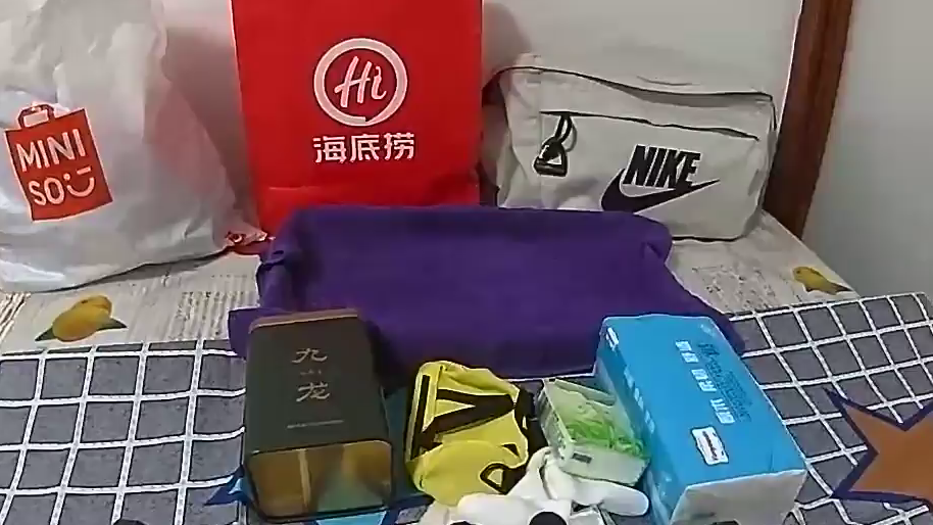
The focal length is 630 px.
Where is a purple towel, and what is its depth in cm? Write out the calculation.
Position in the image: (476, 285)
Opposite edges: (260, 289), (690, 293)
Size in pixels = √((690 − 260)² + (293 − 289)²) = 430 px
Real size ≈ 34.9 cm
Distance from the camera = focal length × real size / size in pixels = 630 × 34.9 / 430 = 51.1 cm
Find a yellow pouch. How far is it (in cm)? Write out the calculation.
Position in the image: (470, 423)
Opposite edges: (406, 425), (531, 448)
Size in pixels = √((531 − 406)² + (448 − 425)²) = 127 px
Real size ≈ 7.8 cm
Distance from the camera = focal length × real size / size in pixels = 630 × 7.8 / 127 = 38.7 cm
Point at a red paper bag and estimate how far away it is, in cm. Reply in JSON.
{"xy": [356, 54], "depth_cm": 52.1}
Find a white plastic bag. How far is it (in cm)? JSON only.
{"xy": [101, 174], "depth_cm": 46.3}
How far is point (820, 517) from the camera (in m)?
0.337
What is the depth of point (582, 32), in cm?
67.4
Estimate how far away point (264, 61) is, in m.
0.519
